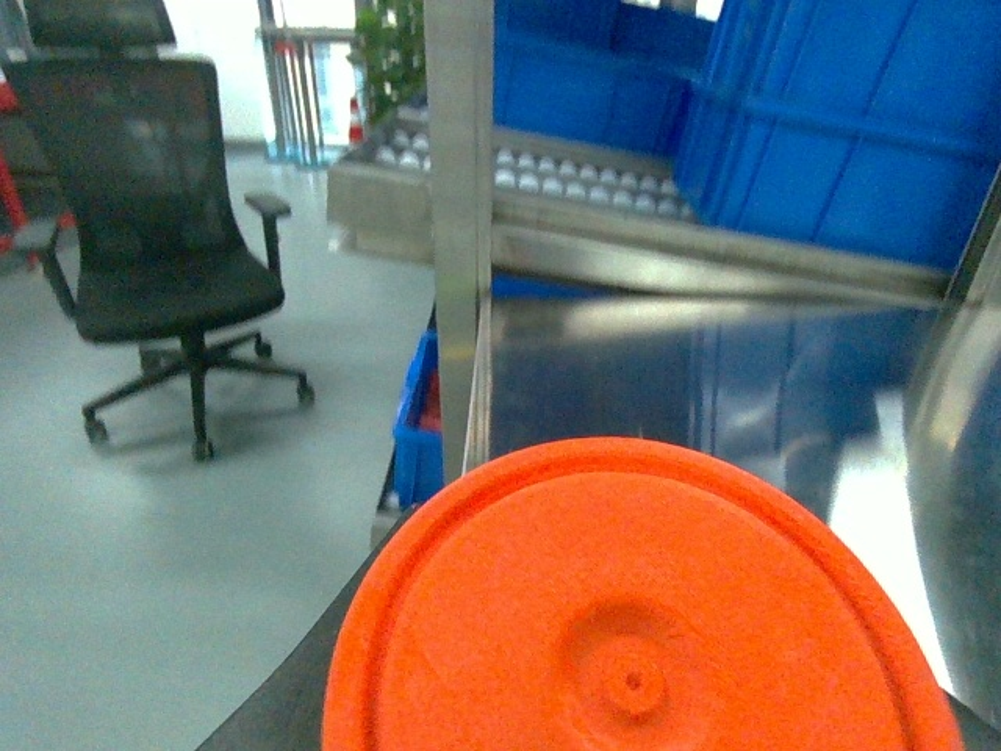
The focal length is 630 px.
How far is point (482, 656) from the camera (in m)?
0.07
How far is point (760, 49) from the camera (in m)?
0.72
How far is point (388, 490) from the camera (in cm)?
111.7
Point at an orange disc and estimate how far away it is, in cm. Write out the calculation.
Location: (632, 610)
Opposite edges: (355, 593), (886, 593)
Size in the image = 886 − 355 = 531 px
Actual size ≈ 5.7 cm
Depth = focal length × actual size / size in the image = 630 × 5.7 / 531 = 6.8 cm
